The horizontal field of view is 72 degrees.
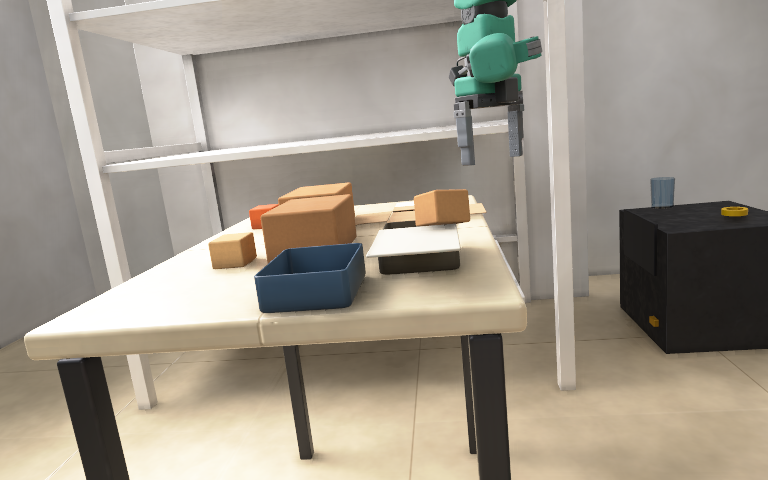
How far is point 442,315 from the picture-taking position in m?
0.623

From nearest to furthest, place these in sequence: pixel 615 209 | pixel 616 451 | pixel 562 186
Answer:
pixel 616 451 < pixel 562 186 < pixel 615 209

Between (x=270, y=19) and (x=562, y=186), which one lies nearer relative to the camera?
(x=562, y=186)

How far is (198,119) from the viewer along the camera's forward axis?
2802 mm

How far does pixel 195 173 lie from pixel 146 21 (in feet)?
3.528

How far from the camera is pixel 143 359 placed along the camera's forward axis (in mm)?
2097

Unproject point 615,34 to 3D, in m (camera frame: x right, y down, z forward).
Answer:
(1.265, -1.123, 2.873)

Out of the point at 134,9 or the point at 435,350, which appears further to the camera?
the point at 435,350

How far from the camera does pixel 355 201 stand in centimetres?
285.5

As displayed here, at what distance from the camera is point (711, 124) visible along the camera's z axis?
9.602 feet

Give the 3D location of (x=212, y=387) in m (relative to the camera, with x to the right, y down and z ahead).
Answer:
(-0.736, 0.633, 2.256)

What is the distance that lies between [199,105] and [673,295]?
241.9 centimetres

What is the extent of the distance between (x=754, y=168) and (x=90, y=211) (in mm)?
4017

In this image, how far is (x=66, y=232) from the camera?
3.613m

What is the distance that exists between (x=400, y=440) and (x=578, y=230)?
5.213ft

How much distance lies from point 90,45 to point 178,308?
3.128m

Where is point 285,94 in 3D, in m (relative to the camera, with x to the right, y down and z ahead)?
(-0.518, -0.765, 2.765)

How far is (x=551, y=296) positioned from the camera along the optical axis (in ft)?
9.402

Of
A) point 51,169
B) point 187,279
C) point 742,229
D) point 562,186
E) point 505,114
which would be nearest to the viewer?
point 187,279

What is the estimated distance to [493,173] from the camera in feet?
9.022

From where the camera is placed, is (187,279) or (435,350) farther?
(435,350)

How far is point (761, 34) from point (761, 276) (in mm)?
1571

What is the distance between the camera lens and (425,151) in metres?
2.759
